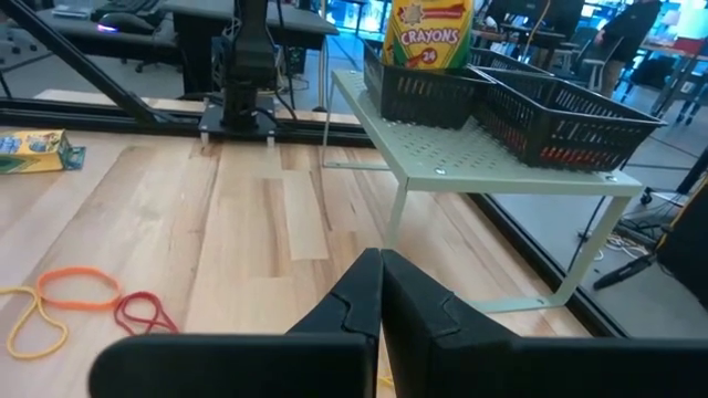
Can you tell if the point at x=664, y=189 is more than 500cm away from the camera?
nope

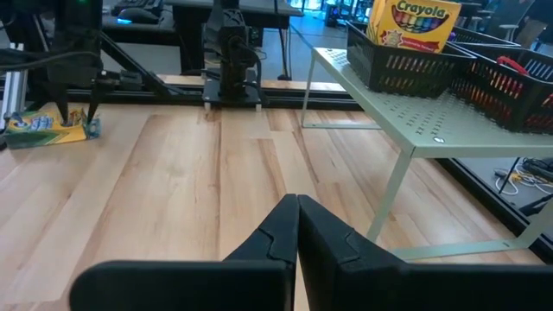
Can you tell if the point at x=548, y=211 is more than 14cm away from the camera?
yep

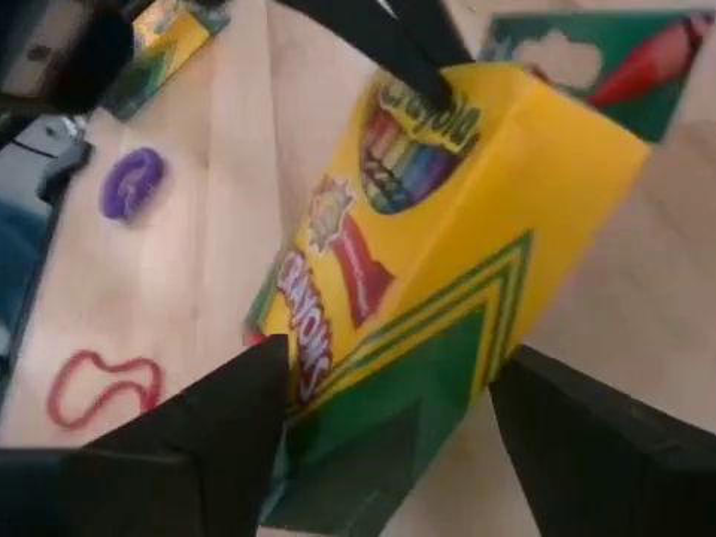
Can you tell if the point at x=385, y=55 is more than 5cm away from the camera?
yep

